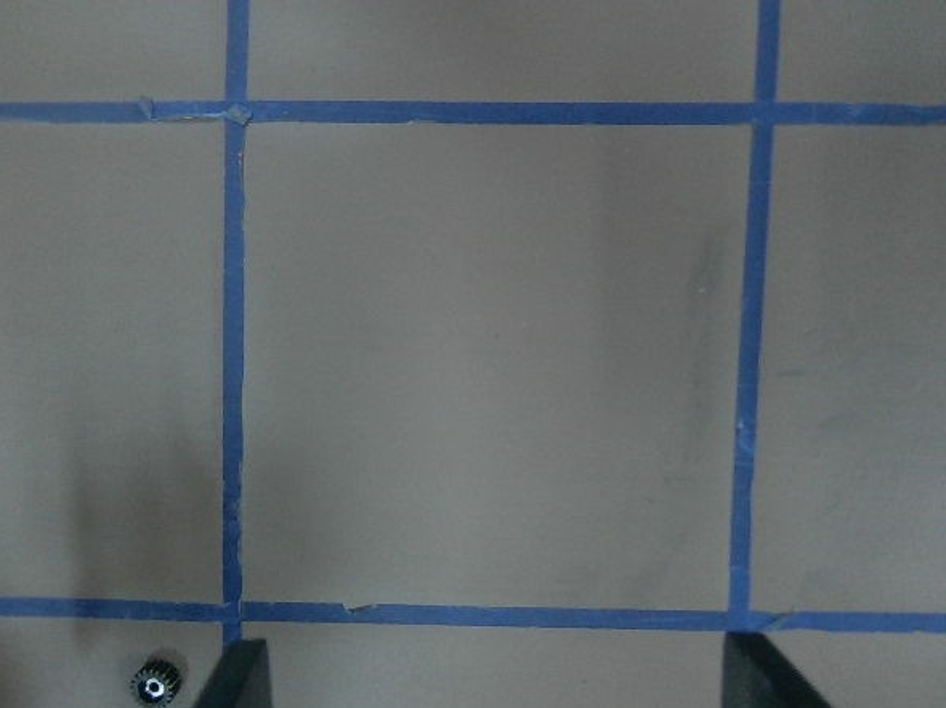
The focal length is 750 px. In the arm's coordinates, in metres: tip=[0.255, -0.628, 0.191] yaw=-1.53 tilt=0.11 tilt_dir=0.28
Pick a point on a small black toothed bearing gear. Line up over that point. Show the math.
Small black toothed bearing gear: pixel (156, 681)
Where the gripper would land: (473, 502)
Error right in the picture ≈ -0.157 m
Error up in the picture ≈ -0.087 m
Picture right, in the arm's axes = (cos(yaw), sin(yaw)) = (cos(-1.53), sin(-1.53)) = (0.041, -0.999)
Picture up, in the arm's axes = (-sin(yaw), cos(yaw)) = (0.999, 0.041)
Move = error right * picture right + error up * picture up = -0.157 * (0.041, -0.999) + (-0.087) * (0.999, 0.041) = (-0.093, 0.153) m
New position = tip + move = (0.255, -0.628) + (-0.093, 0.153) = (0.162, -0.475) m
Distance to move = sqrt((-0.093)^2 + 0.153^2) = 0.179 m
Lined up already (within 0.02 m)? 0.179 >= 0.02, so no
